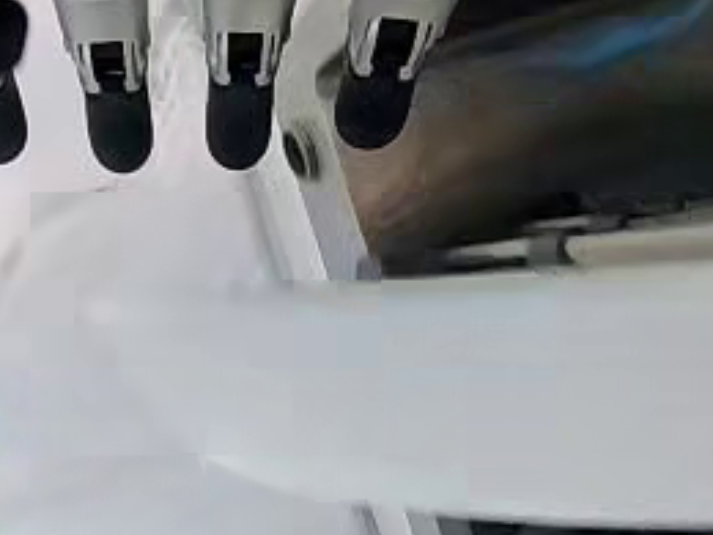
How distant is the surface at (64, 281) from the surface at (478, 423) in mm? Answer in a sentence.
Answer:
Going straight from the surface at (478, 423) to the surface at (64, 281) covers 397 millimetres.
I need to know if the surface at (478, 423) is closer than 91 millimetres to the camera.
Answer:
No
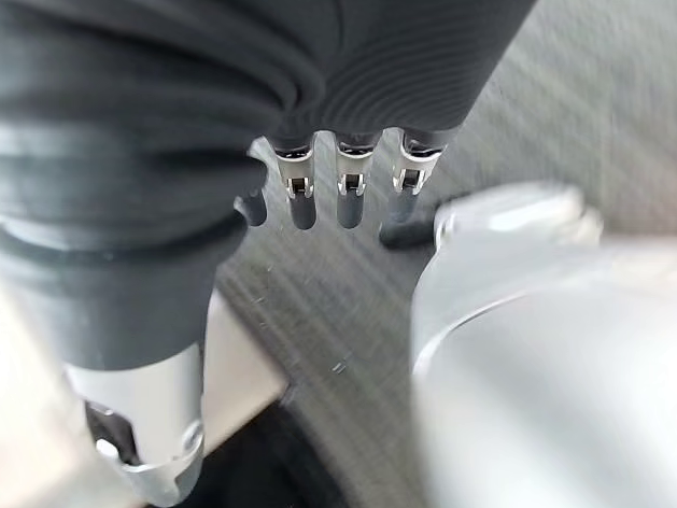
How distant is the surface at (236, 226) from the surface at (357, 86) in mm? Answer in a sentence.
Answer:
Going straight from the surface at (357, 86) to the surface at (236, 226) covers 42 millimetres.
I need to know if the surface at (187, 469) is closer than 130 millimetres to the camera.
Answer:
Yes
